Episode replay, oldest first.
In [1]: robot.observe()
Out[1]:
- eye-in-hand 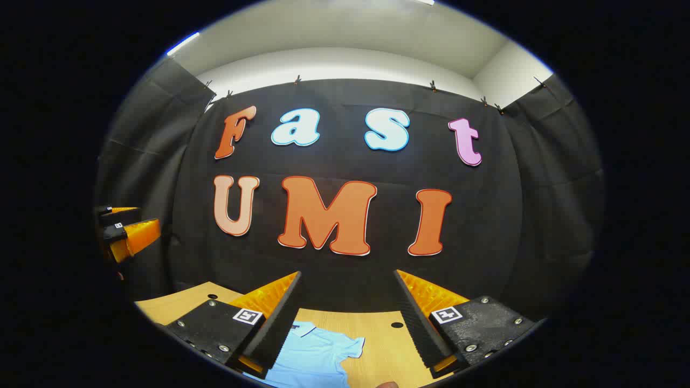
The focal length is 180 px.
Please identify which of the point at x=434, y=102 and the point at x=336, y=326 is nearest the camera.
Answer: The point at x=336, y=326 is closer to the camera.
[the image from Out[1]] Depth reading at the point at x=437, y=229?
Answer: I'd estimate 0.614 metres.
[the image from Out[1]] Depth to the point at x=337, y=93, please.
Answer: 0.710 metres, roughly.
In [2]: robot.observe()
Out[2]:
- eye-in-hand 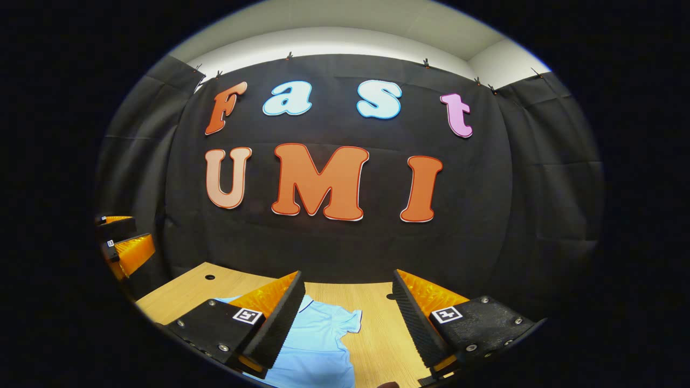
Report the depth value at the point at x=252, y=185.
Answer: It's 0.606 metres away.
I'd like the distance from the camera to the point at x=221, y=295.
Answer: The depth is 0.421 metres.
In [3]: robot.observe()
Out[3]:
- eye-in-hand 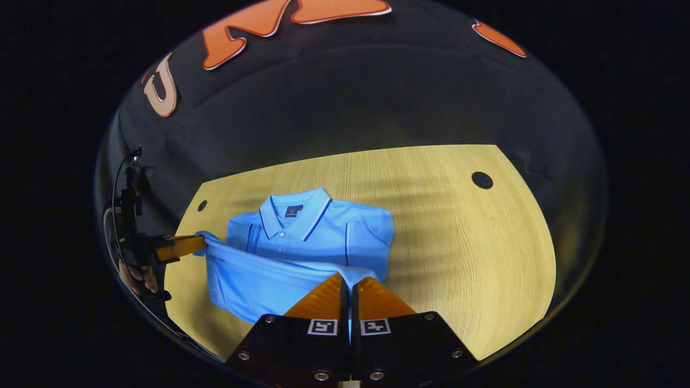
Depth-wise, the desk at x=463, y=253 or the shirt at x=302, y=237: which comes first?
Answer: The desk is in front.
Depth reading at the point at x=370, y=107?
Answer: That's 0.286 metres.
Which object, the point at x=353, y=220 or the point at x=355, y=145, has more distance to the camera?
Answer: Looks like the point at x=355, y=145.
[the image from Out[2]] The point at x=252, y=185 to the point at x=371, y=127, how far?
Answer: The distance is about 0.531 metres.
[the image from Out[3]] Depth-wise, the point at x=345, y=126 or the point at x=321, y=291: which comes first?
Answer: The point at x=321, y=291, I think.
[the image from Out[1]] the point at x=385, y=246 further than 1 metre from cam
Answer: no
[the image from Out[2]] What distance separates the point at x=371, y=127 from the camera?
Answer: 0.623 metres, roughly.
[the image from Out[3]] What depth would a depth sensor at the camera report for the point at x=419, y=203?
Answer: About 0.284 metres.
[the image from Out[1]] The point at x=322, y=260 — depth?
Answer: I'd estimate 0.603 metres.
